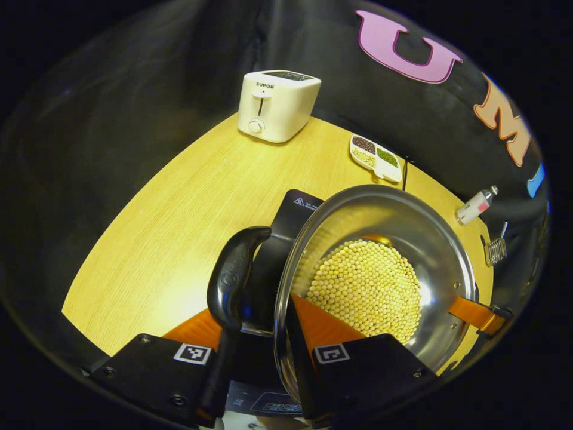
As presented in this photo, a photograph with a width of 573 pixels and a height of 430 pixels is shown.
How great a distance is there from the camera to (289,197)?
9.83 inches

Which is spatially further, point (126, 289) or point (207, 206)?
point (207, 206)

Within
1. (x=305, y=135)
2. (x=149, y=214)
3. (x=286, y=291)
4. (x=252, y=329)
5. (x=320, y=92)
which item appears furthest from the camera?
(x=320, y=92)

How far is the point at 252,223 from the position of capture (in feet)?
0.878

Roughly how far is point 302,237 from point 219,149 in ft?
1.026

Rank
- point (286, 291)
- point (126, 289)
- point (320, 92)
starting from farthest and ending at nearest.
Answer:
1. point (320, 92)
2. point (126, 289)
3. point (286, 291)

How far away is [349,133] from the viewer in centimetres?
52.3

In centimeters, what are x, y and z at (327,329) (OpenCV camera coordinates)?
(2.4, 6.9, 8.4)

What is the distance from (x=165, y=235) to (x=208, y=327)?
192mm

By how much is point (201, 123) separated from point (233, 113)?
0.137 m

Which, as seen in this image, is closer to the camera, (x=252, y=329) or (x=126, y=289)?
(x=252, y=329)

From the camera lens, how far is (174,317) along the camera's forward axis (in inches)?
6.56

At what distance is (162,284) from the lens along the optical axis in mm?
185

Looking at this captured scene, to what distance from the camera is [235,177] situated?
0.310 metres

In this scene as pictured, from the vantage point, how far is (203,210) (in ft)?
0.853

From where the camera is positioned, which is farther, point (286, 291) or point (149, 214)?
point (149, 214)

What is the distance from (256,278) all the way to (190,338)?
0.363 ft

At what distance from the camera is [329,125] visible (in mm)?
522

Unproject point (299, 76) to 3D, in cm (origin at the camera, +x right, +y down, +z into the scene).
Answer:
(4.8, -40.6, 37.0)

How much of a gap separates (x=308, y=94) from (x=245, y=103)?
0.137 m

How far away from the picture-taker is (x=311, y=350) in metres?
0.066

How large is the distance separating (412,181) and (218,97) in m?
0.590

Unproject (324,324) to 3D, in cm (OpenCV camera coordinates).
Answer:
(2.3, 6.9, 9.0)
